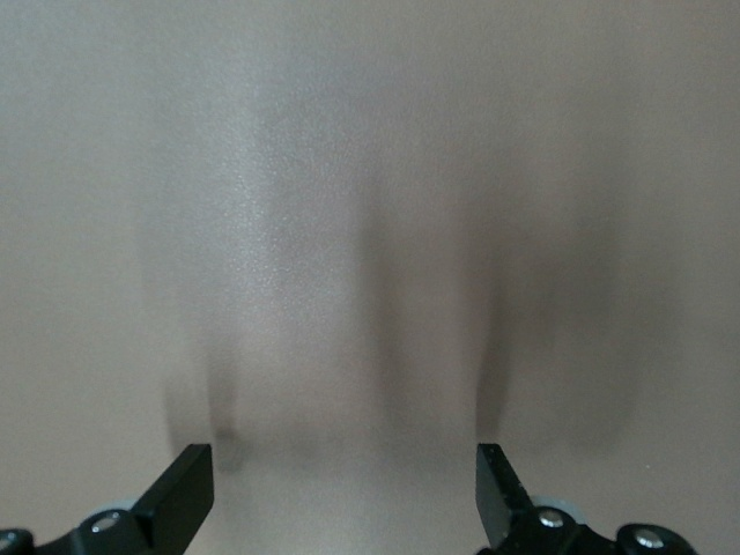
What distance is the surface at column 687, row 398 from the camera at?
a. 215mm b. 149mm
b.
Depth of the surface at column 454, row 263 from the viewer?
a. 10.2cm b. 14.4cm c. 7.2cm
b.
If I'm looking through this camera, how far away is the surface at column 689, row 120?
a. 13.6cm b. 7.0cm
a.
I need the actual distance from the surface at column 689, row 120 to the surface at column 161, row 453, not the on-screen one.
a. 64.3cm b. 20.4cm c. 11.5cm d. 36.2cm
b.
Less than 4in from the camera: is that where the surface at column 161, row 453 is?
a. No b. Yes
a.
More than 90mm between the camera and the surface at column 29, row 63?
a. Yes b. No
a.
